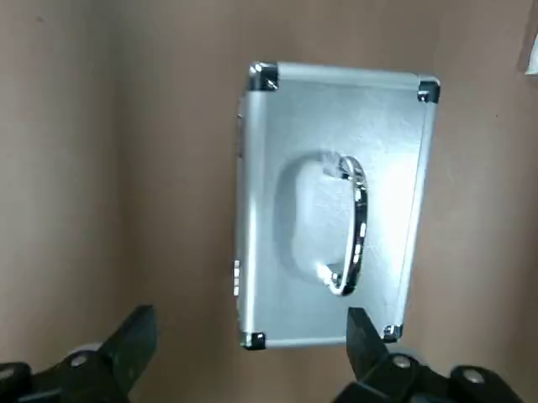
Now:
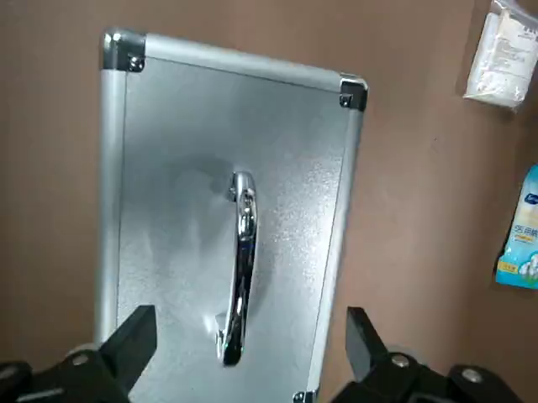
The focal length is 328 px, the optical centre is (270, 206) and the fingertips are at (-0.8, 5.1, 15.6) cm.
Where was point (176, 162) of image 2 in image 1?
[298, 153]
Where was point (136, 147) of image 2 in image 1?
[272, 144]
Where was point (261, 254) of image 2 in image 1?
[368, 216]
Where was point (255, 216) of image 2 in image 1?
[365, 187]
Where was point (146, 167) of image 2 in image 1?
[278, 158]
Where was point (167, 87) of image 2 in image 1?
[293, 100]
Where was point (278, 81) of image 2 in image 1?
[371, 87]
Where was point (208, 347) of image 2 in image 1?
[320, 288]
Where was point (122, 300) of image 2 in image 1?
[262, 256]
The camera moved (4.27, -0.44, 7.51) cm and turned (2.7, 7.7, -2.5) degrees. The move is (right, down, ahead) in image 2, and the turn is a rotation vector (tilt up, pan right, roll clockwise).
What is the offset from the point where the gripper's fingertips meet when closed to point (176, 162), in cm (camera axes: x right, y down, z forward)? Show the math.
Same point in image 1: (298, 153)
Lens distortion: small
Corrected for the turn = (298, 153) rotated by (-2.7, -7.7, 2.5) degrees = (256, 169)
Shift in x = 256 − 176 = 80 px
Pixels from centre = 256 − 270 = -14 px
Depth = (focal length × move right − pixels from centre × move ahead) ÷ shift = (328 × 4.27 − (-14) × 7.51) ÷ 80 = (1400.56 − (-105.14)) ÷ 80 = 1505.7 ÷ 80 = 18.8 cm
Right of the camera = (x − centre x) × depth ÷ focal length = (176 − 270) × 18.8 ÷ 328 = -5.4 cm
Down from the camera = (y − centre y) × depth ÷ focal length = (162 − 206) × 18.8 ÷ 328 = -2.5 cm
From the fingertips = (right, down, depth) − fingertips = (-5.4, -2.5, 18.8) − (-0.8, 5.1, 15.6) = (-4.6, -7.6, 3.2) cm
Would closing now pinch that exact spot? no
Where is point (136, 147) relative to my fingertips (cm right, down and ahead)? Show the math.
Same point in image 1: (272, 144)
Lens distortion: small
Corrected for the turn = (272, 144) rotated by (-2.7, -7.7, 2.5) degrees = (230, 159)
Shift in x = 230 − 136 = 94 px
Pixels from centre = 230 − 270 = -40 px
Depth = (focal length × move right − pixels from centre × move ahead) ÷ shift = (328 × 4.27 − (-40) × 7.51) ÷ 94 = (1400.56 − (-300.4)) ÷ 94 = 1700.96 ÷ 94 = 18.1 cm
Right of the camera = (x − centre x) × depth ÷ focal length = (136 − 270) × 18.1 ÷ 328 = -7.4 cm
Down from the camera = (y − centre y) × depth ÷ focal length = (147 − 206) × 18.1 ÷ 328 = -3.3 cm
From the fingertips = (right, down, depth) − fingertips = (-7.4, -3.3, 18.1) − (-0.8, 5.1, 15.6) = (-6.6, -8.4, 2.5) cm
Would closing now pinch that exact spot? no
